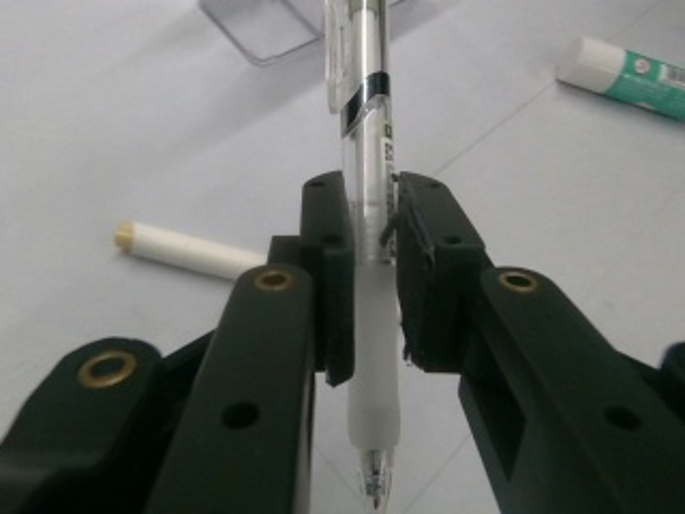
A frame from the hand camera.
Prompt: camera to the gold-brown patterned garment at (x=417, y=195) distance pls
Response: I'd need a view that shows the gold-brown patterned garment, and this one doesn't.

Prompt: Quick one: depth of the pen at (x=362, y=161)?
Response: Depth: 9.7 cm.

